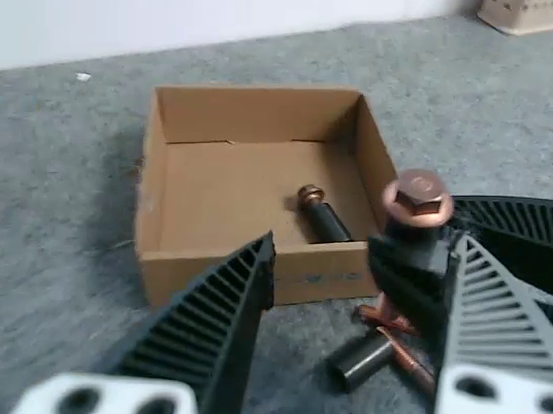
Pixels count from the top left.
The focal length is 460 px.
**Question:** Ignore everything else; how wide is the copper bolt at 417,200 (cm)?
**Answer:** I'd estimate 1.8 cm.

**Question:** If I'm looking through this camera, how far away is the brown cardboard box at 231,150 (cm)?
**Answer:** The camera is 36.7 cm from the brown cardboard box at 231,150.

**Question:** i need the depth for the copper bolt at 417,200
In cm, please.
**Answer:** That's 13.4 cm.

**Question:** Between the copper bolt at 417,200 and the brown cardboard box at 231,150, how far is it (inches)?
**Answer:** Roughly 9.9 in in a straight line.

